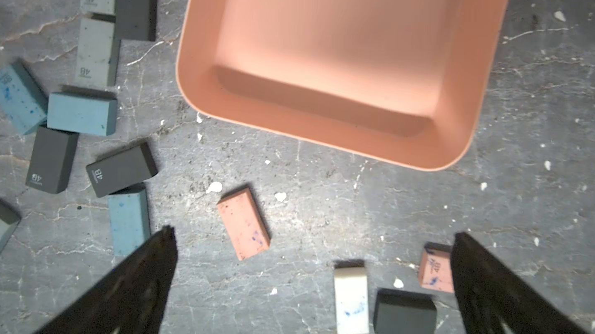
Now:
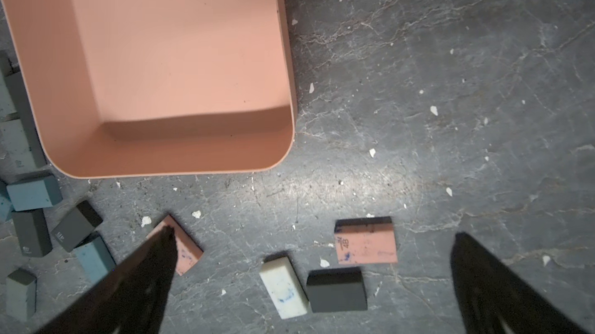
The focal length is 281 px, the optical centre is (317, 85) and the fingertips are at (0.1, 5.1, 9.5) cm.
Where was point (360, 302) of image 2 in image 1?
[427, 332]
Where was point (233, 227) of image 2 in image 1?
[316, 220]
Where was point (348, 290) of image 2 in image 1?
[421, 317]
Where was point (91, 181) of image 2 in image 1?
[166, 123]
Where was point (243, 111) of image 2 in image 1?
[379, 106]
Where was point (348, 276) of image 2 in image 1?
[422, 302]
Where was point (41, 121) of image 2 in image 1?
[186, 37]
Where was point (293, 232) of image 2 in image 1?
[379, 242]
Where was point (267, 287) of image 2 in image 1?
[337, 295]
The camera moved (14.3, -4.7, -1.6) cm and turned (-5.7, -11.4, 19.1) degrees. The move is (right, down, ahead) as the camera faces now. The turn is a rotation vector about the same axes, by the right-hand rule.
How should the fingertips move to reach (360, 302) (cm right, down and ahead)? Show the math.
In image 1: (427, 332)
Lens distortion: small
With the camera's turn undone = (427, 332) rotated by (5.7, 11.4, -19.1) degrees = (564, 255)
Disparity in x = 564 - 360 = 204 px
Pixels from centre = 564 - 317 = 247 px
Depth = (focal length * move right - pixels from centre * move ahead) / disparity = (281 * 14.3 - 247 * (-1.6)) / 204 = (4018.3 - (-395.2)) / 204 = 4413.5 / 204 = 21.6 cm
Right of the camera ≈ 3.4 cm
Down from the camera ≈ 15.6 cm
Offset = (right, down, depth) - fingertips = (3.4, 15.6, 21.6) - (0.1, 5.1, 9.5) = (3.3, 10.5, 12.1) cm
Would closing now pinch that exact spot? no
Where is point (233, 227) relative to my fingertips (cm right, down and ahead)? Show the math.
In image 1: (316, 220)
Lens distortion: small
With the camera's turn undone = (316, 220) rotated by (5.7, 11.4, -19.1) degrees = (410, 175)
Disparity in x = 410 - 233 = 177 px
Pixels from centre = 410 - 317 = 93 px
Depth = (focal length * move right - pixels from centre * move ahead) / disparity = (281 * 14.3 - 93 * (-1.6)) / 177 = (4018.3 - (-148.8)) / 177 = 4167.1 / 177 = 23.5 cm
Right of the camera ≈ -7.1 cm
Down from the camera ≈ 11.1 cm
Offset = (right, down, depth) - fingertips = (-7.1, 11.1, 23.5) - (0.1, 5.1, 9.5) = (-7.2, 6.0, 14.0) cm
Would closing now pinch that exact spot? no
